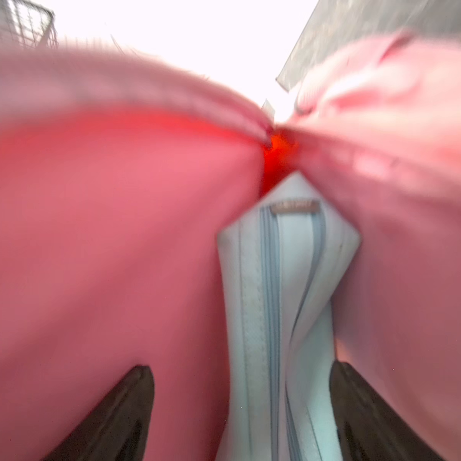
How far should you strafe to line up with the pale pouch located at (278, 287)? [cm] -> right 1.7cm
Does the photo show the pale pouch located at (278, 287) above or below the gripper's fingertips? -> above
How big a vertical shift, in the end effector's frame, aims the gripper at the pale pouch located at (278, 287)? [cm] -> up 1.9cm
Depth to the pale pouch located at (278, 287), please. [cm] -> 10.6cm
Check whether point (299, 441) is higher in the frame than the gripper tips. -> no
